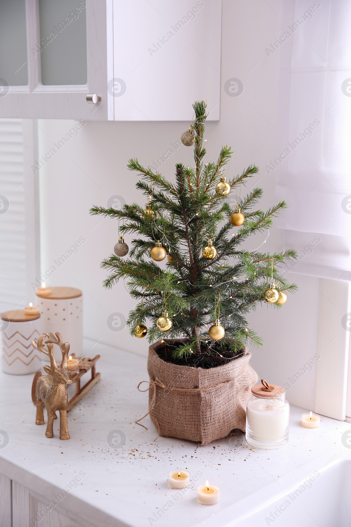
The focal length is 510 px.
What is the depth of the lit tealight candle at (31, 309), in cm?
131.4
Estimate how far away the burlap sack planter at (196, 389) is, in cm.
92.1
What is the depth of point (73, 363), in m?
1.156
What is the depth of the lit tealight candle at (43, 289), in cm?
137.7
